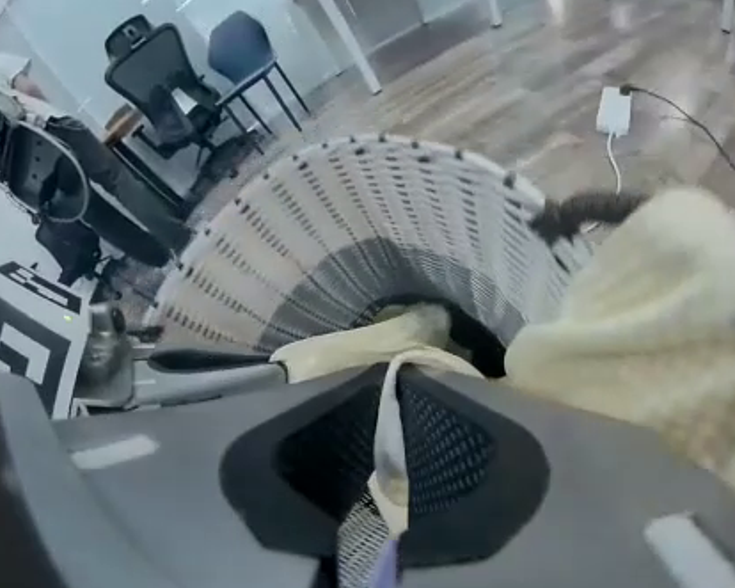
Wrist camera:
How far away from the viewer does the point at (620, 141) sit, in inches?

16.8 in

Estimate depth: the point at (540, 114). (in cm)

58.6 cm

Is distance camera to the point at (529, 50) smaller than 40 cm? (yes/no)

No

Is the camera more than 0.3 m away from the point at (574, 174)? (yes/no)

Yes

